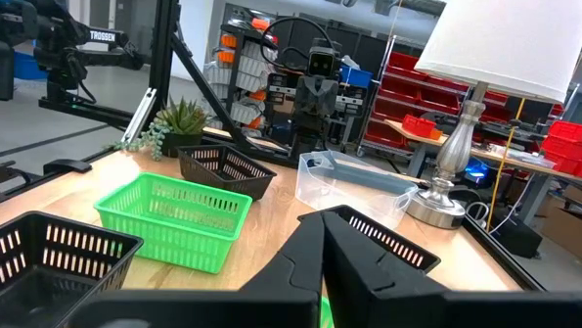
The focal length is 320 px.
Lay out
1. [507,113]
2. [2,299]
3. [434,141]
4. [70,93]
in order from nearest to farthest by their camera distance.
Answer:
1. [2,299]
2. [70,93]
3. [434,141]
4. [507,113]

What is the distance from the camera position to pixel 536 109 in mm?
2991

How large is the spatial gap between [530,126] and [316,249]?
11.561ft

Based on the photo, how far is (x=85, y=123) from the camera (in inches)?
123.35

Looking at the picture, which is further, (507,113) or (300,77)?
(507,113)

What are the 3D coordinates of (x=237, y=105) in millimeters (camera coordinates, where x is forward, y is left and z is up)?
(2871, 489, 529)

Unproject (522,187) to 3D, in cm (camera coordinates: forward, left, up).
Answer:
(299.0, -220.0, -22.3)

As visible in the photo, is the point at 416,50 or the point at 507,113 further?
the point at 416,50

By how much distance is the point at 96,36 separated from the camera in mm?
799

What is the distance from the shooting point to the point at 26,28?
21.92 inches

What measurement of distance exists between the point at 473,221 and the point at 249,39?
92.63 inches

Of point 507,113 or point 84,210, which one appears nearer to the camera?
point 84,210

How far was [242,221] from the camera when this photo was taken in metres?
0.348

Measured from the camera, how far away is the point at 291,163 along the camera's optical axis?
29.48 inches

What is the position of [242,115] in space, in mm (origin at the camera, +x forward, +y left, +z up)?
(2975, 461, 457)

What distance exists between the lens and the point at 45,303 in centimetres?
25.4

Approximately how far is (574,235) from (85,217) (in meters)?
3.828

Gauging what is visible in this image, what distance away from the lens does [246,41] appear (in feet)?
8.445

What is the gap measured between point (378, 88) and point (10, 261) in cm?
442.4

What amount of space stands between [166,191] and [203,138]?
1.169ft

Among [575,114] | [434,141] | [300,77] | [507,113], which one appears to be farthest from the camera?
[575,114]

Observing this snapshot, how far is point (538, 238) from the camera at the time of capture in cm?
254.7

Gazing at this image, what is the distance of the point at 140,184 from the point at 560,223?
383.3cm
